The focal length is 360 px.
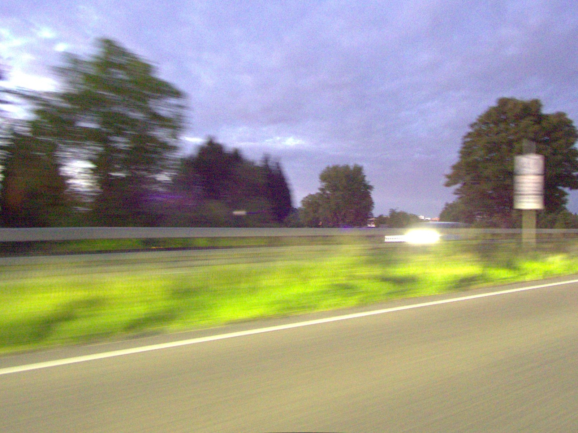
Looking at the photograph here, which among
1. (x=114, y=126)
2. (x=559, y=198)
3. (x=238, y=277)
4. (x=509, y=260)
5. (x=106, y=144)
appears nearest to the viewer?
(x=238, y=277)

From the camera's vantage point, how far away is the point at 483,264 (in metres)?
9.11

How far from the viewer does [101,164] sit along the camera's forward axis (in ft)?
56.3

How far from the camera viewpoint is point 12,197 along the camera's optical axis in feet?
73.4

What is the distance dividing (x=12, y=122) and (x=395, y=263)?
62.2 feet

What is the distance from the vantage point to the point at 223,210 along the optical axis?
71.1 feet

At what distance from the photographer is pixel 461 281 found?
7986mm

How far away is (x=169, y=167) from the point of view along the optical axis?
63.4 ft

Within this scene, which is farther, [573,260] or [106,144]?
[106,144]

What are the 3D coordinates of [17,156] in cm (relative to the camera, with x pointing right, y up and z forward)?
(-1377, 296, 1881)

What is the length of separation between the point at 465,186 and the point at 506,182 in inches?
138

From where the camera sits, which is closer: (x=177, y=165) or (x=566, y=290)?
(x=566, y=290)

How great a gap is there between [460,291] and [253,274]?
13.9 feet

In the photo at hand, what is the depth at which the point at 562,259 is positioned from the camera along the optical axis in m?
10.4

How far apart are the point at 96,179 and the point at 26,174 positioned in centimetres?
352

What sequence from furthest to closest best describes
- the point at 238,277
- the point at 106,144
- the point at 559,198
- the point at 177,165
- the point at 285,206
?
the point at 559,198 → the point at 285,206 → the point at 177,165 → the point at 106,144 → the point at 238,277

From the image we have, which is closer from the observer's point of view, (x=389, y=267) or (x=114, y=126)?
(x=389, y=267)

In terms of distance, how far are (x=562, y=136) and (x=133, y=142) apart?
3469 cm

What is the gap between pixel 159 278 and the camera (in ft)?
21.7

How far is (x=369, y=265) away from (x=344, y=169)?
63859 millimetres

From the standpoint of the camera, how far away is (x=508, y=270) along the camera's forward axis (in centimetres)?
932

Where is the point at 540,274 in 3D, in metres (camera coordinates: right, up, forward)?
(6.70, -1.49, 9.14)

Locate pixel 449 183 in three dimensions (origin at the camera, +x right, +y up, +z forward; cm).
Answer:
(1702, 332, 3696)
